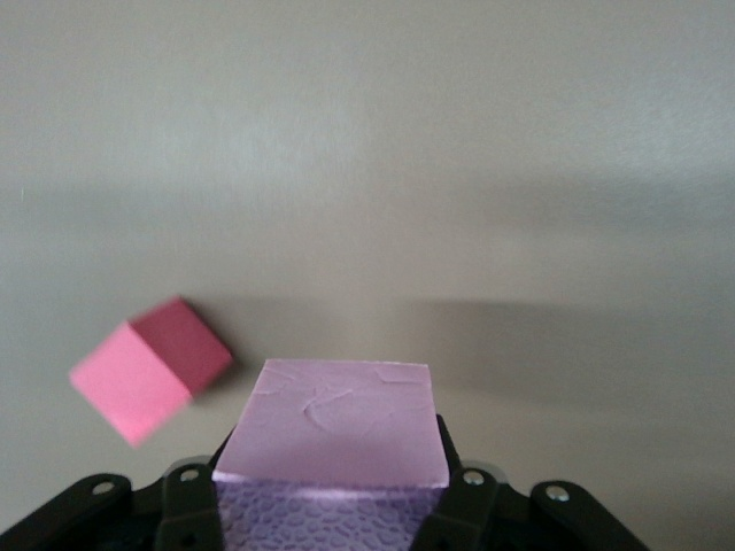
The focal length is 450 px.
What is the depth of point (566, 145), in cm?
26.7
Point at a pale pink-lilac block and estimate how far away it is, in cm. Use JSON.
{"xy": [327, 419], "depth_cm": 13.4}
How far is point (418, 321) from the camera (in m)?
0.30
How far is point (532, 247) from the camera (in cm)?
28.3
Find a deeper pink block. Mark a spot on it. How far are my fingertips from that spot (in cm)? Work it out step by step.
Where the fingertips would meet: pixel (343, 448), depth ~ 16.4 cm
Deeper pink block: pixel (148, 378), depth ~ 27.1 cm
Forward = object depth - fingertip depth = 27.1 - 16.4 = 10.7 cm
Right of the fingertips ~ -12.6 cm
Down from the fingertips ~ -0.2 cm
Distance = sqrt(forward**2 + right**2 + down**2) = sqrt(10.7**2 + (-12.6)**2 + (-0.2)**2) = 16.5 cm
